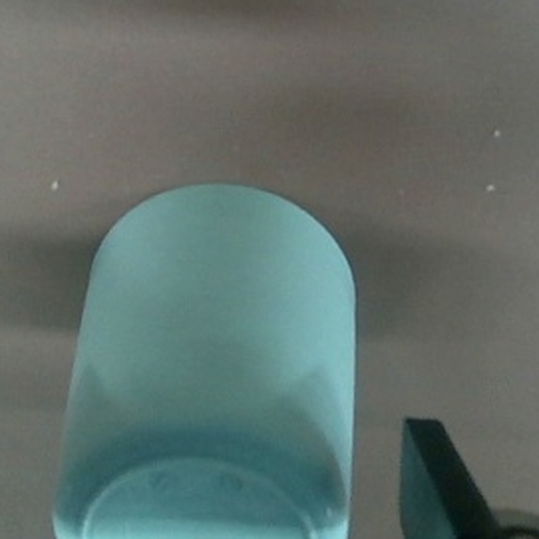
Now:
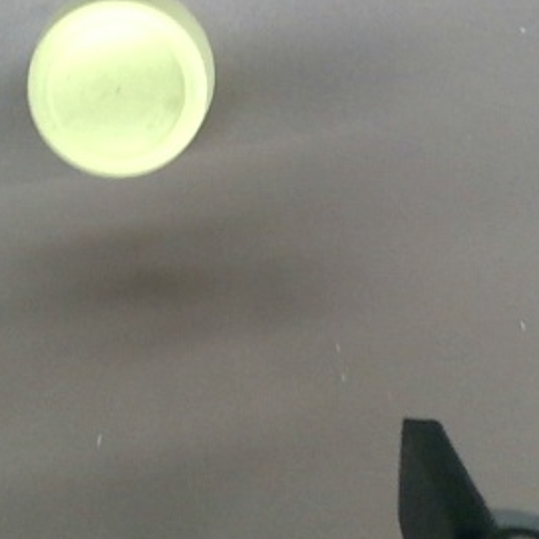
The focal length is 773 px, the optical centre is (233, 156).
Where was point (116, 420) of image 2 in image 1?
[87, 155]
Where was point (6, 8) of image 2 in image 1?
out of view
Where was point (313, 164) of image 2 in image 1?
out of view
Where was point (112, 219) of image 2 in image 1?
out of view
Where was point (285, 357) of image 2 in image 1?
[397, 120]
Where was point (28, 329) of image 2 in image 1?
out of view
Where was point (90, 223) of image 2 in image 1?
out of view
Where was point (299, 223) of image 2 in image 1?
out of view
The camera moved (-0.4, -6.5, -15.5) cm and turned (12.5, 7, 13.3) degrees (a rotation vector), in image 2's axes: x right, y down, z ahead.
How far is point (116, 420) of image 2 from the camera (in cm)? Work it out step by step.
Same point in image 1: (87, 155)
Lens distortion: small
With the camera's turn undone = (87, 155) rotated by (-12.5, -7, -13.3) degrees = (5, 375)
Shift in x = 5 - 116 = -111 px
Pixels from centre = 5 - 233 = -228 px
Depth = (focal length · move right - pixels from centre · move ahead) / shift = (773 · (-0.4) - (-228) · (-15.5)) / (-111) = (-309.2 - 3534) / (-111) = -3843.2 / (-111) = 34.6 cm
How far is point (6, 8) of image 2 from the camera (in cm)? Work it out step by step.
Same point in image 1: out of view, so can't triangulate
Estimated depth ≈ 31.5 cm
